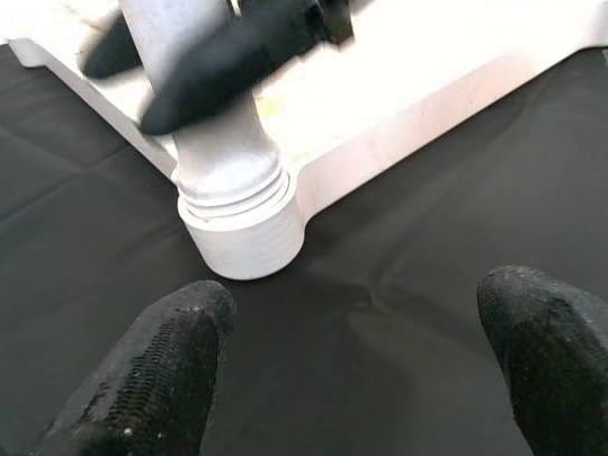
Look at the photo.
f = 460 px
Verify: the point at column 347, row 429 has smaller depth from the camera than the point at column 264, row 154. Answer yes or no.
Yes
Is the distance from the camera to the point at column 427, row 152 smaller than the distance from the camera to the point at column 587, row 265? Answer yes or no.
No
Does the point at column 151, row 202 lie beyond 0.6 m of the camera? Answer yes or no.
No
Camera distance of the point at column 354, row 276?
Approximately 0.217 m
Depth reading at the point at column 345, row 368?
Approximately 0.180 m
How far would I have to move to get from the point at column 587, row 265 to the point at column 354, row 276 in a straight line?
Approximately 0.107 m
